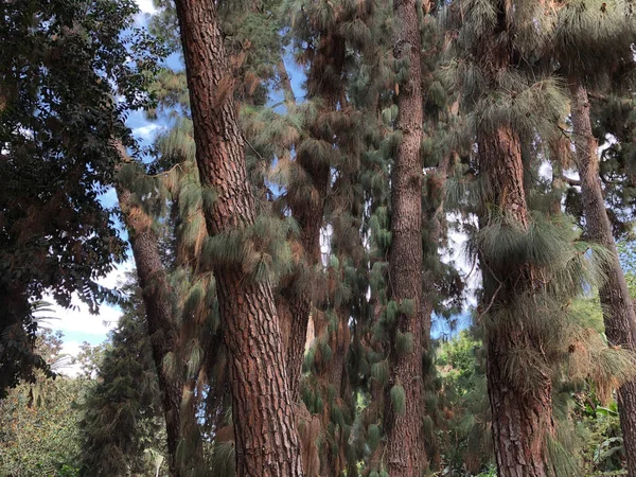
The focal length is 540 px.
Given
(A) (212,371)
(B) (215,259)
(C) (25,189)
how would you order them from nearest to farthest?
(B) (215,259) < (A) (212,371) < (C) (25,189)

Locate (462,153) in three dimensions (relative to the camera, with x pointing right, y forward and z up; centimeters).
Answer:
(96, 359, 57)

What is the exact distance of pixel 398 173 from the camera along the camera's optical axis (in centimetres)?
549

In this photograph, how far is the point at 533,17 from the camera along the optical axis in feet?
10.3

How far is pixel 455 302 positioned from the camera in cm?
788

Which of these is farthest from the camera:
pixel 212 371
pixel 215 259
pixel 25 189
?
pixel 25 189

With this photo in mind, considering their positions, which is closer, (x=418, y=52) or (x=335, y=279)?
(x=335, y=279)

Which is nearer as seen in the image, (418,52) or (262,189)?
(262,189)

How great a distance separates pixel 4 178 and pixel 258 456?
13.2ft

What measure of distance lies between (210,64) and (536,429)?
2680mm

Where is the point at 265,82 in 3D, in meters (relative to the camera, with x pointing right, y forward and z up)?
(-0.65, 6.67, 1.93)

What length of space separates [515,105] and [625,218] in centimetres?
736

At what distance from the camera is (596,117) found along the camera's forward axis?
816 cm

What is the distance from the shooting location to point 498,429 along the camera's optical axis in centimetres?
287

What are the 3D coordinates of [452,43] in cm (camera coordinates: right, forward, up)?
(91, 366, 132)

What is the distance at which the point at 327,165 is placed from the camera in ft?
14.5

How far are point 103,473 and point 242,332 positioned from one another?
780 centimetres

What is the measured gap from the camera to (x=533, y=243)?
2.71 meters

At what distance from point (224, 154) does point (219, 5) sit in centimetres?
214

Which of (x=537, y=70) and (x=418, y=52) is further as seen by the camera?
(x=418, y=52)

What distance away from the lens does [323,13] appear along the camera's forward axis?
4551 mm

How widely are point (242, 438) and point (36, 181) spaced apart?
12.6 feet

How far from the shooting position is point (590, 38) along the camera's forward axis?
304 cm
